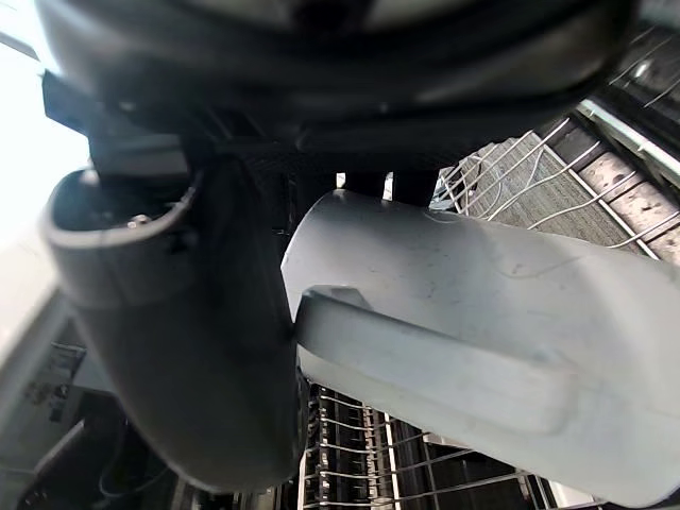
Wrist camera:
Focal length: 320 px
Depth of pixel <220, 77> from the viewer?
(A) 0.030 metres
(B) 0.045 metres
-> B
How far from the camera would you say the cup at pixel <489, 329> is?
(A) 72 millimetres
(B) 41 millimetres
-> A
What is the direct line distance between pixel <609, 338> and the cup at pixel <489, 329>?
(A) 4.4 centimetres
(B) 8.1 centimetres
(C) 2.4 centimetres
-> C
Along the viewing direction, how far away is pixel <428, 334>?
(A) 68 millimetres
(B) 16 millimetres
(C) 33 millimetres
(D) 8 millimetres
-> A
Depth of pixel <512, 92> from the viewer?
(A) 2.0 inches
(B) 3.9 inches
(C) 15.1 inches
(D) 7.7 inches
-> A
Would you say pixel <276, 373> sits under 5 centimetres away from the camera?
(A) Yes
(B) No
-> B
